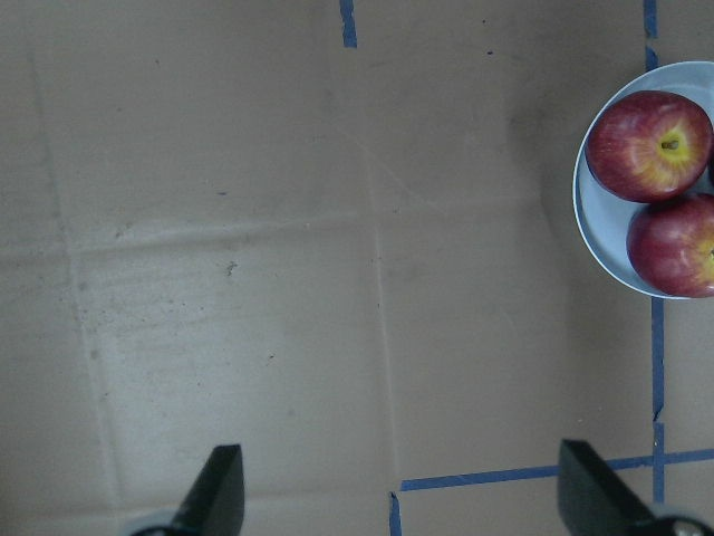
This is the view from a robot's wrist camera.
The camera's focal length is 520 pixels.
[request] What lateral offset do the fingertips have to make up to be aligned with the apple @ (648,145)? Tell me briefly.
[reply] 18.2 cm right or so.
[request] How much approach distance remains between the fingertips and the apple @ (648,145)? Tell me briefly.
[reply] 20.4 cm forward.
[request] In the wrist cam, what up/down offset separates the end effector's pointing axis from the apple @ (648,145)? Tell me briefly.
[reply] Approximately 12.1 cm up.
